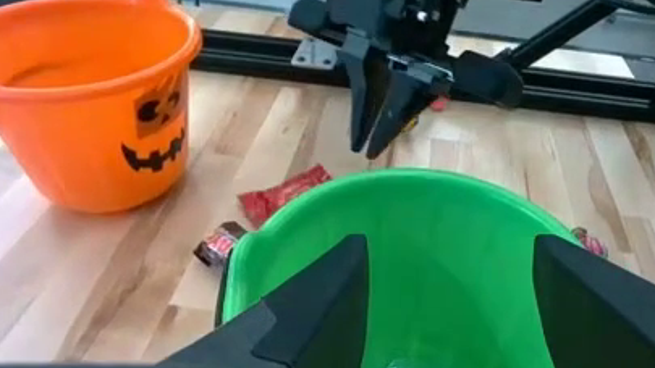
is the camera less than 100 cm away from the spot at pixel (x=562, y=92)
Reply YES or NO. YES
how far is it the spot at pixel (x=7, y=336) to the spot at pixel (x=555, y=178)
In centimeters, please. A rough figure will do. 45 cm
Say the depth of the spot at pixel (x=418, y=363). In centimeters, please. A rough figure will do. 33 cm
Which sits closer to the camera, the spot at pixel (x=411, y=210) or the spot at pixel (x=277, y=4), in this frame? the spot at pixel (x=411, y=210)
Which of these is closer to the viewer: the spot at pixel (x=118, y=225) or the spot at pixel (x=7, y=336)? the spot at pixel (x=7, y=336)
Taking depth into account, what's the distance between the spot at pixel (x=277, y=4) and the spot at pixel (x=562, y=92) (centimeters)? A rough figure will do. 259 cm
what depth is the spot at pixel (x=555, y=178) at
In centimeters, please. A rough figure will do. 48 cm
